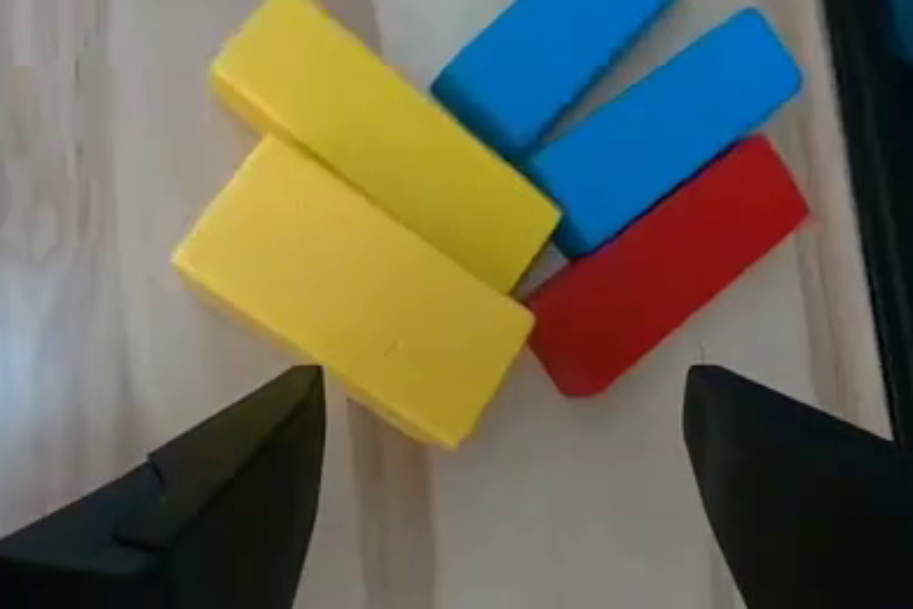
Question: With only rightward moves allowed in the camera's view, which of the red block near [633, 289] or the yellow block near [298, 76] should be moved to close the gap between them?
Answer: The yellow block

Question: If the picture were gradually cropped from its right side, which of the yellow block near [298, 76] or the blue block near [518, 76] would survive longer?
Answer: The yellow block

